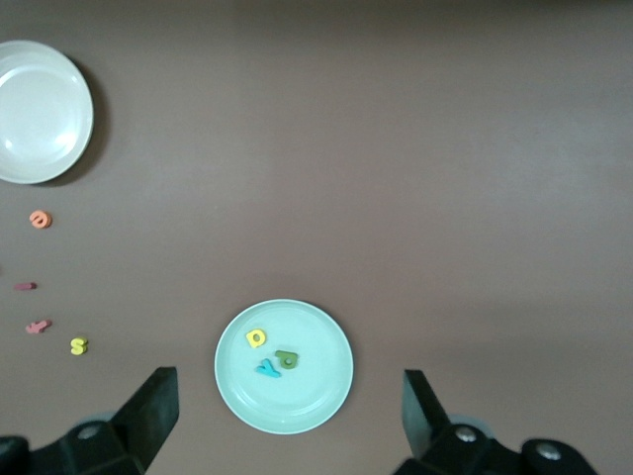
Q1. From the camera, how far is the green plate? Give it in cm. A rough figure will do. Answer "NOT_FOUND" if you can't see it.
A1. Somewhere near 56 cm.

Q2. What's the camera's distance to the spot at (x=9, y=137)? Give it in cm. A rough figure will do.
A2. About 56 cm from the camera.

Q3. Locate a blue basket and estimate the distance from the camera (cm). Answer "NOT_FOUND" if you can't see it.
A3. NOT_FOUND

